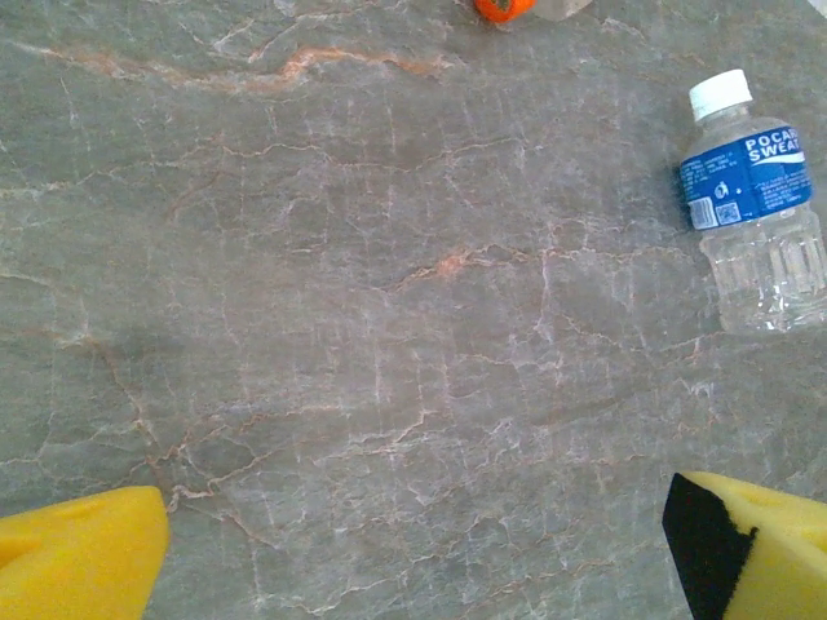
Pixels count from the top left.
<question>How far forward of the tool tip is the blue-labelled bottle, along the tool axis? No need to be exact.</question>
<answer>229 millimetres.</answer>
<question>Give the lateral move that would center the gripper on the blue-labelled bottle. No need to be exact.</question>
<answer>194 millimetres to the right.</answer>
